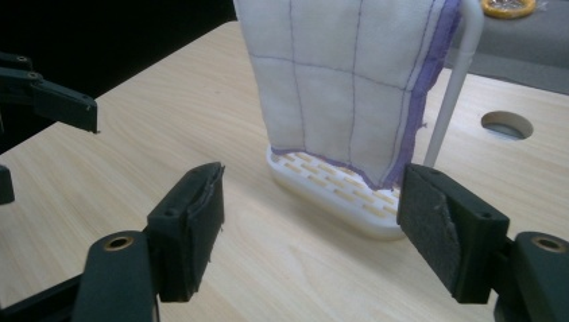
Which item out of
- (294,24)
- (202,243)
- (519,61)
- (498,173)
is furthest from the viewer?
(519,61)

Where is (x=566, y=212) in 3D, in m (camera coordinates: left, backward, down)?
(-0.245, -0.253, 0.044)

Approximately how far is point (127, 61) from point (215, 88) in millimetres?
785

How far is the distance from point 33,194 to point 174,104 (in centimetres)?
21.2

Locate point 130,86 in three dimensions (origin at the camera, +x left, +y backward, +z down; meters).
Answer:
(0.265, -0.500, -0.128)

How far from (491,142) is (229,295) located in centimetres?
30.9

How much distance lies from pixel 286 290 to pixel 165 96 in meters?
0.361

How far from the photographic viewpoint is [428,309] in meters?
0.218

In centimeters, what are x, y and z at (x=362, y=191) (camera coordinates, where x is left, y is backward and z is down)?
(-7.5, -28.2, 3.0)

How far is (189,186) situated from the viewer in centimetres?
8.0

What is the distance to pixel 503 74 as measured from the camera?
4.266 feet

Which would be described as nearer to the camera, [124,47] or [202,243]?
[202,243]

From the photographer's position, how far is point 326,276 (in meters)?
0.244

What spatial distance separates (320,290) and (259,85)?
0.174m

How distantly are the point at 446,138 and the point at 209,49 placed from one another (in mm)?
434

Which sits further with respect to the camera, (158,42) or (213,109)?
(158,42)

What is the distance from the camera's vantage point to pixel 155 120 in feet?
1.399

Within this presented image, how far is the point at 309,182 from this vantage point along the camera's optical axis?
281mm

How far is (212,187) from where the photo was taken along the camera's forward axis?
0.082 metres

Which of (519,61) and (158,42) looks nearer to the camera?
(158,42)

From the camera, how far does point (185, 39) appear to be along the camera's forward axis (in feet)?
4.179

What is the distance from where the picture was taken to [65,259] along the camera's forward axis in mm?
293

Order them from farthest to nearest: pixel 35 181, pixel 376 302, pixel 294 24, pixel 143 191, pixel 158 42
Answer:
pixel 158 42 → pixel 35 181 → pixel 143 191 → pixel 376 302 → pixel 294 24
